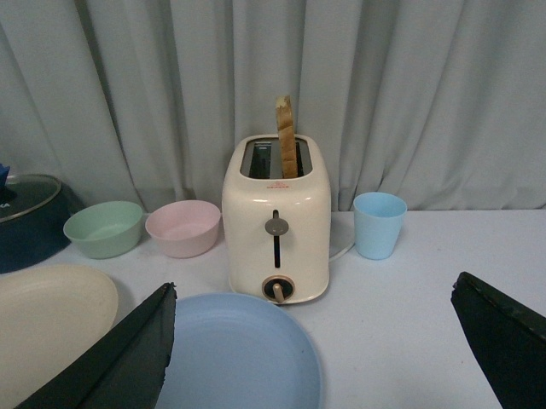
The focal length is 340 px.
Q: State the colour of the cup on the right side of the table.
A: The cup is light blue.
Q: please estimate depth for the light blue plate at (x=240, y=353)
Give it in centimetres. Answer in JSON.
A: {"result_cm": 37.2}
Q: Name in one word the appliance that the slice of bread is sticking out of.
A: Toaster
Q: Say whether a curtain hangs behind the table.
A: Yes, a curtain hangs behind the table.
